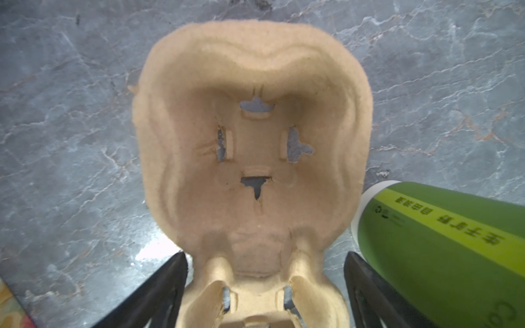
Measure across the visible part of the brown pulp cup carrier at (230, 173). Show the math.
Actual size ≈ 9.8 cm
Endpoints: (142, 173), (364, 173)
Apparent size = 364 - 142 = 222 px
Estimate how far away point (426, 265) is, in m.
0.07
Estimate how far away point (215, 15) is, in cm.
11.4
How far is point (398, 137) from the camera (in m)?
0.14
